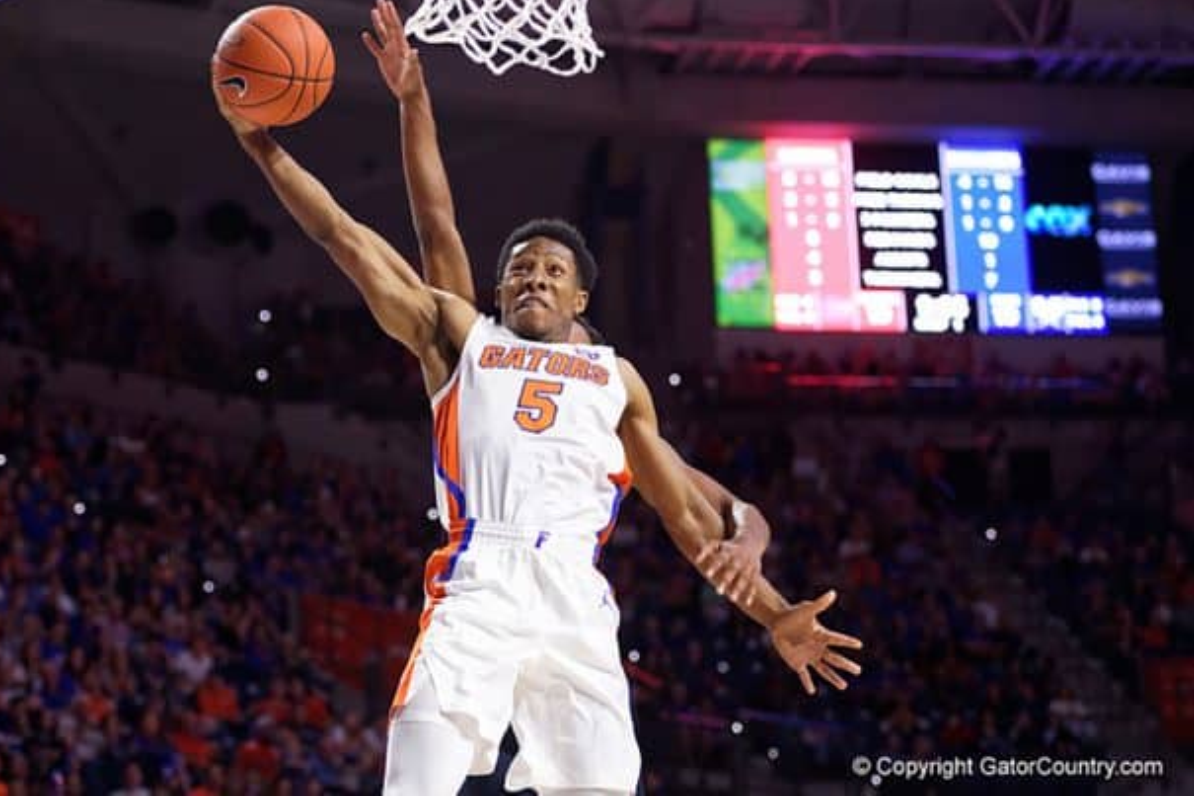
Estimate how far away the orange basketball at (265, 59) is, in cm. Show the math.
Opposite edges: (210, 66), (336, 66)
True size: about 31.1 cm
Size in the image = 336 - 210 = 126 px
Focal length: about 1900 px
Distance from the camera = focal length * true size / size in the image = 1900 * 31.1 / 126 = 469.0 cm
